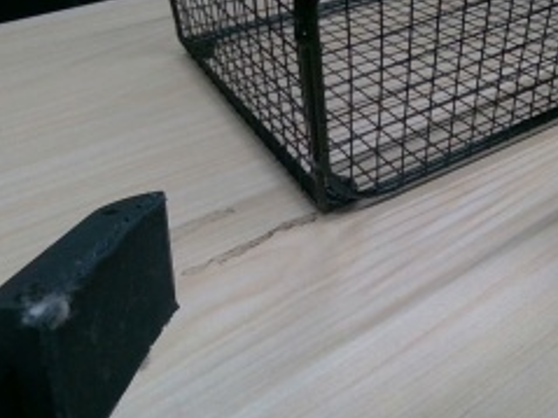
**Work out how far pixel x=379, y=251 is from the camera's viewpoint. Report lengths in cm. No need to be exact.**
20 cm

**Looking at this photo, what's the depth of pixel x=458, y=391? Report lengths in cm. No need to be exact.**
15 cm

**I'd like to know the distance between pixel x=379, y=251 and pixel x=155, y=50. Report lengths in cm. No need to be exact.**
24 cm

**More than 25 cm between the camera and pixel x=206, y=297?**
Nope

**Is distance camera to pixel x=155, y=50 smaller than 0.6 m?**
Yep

